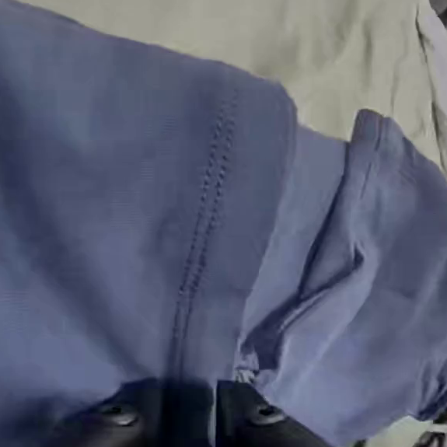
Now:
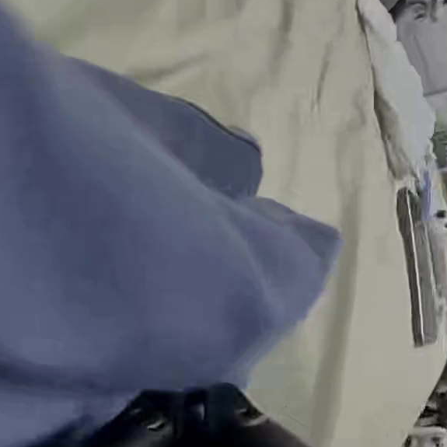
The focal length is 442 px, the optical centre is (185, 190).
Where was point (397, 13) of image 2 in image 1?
out of view
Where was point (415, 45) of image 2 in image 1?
out of view
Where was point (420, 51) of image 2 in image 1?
out of view
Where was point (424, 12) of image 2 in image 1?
out of view
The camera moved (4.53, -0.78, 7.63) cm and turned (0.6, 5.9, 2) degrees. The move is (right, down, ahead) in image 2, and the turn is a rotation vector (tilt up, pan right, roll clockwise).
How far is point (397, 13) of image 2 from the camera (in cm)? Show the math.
In image 1: out of view, so can't triangulate
Estimated depth: about 372.5 cm
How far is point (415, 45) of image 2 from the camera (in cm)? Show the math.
In image 1: out of view, so can't triangulate
Estimated depth: about 418.0 cm
